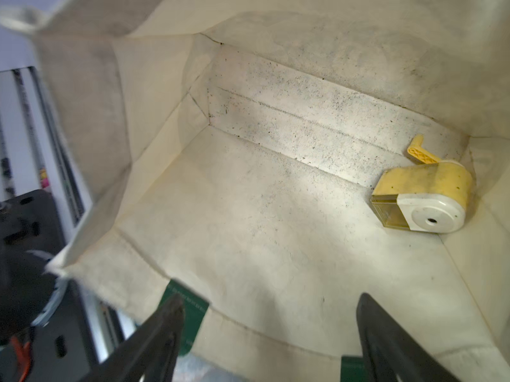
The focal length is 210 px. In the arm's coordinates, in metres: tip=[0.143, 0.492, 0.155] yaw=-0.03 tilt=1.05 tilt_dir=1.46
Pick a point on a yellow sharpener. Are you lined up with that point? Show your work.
Yellow sharpener: at (420, 195)
Going straight down, the gripper lands at: (248, 324)
Gap right in the image ≈ 0.159 m
Gap up in the image ≈ 0.102 m
Image right, in the arm's axes = (cos(yaw), sin(yaw)) = (cos(-0.03), sin(-0.03)) = (1.000, -0.030)
Image up, in the arm's axes = (-sin(yaw), cos(yaw)) = (0.030, 1.000)
Move = gap right * image right + gap up * image up = 0.159 * (1.000, -0.030) + 0.102 * (0.030, 1.000) = (0.162, 0.097) m
Target = tip + move = (0.143, 0.492) + (0.162, 0.097) = (0.305, 0.589) m
Distance to move = sqrt(0.162^2 + 0.097^2) = 0.189 m
Lined up (within 0.02 m)? 0.189 >= 0.02, so no
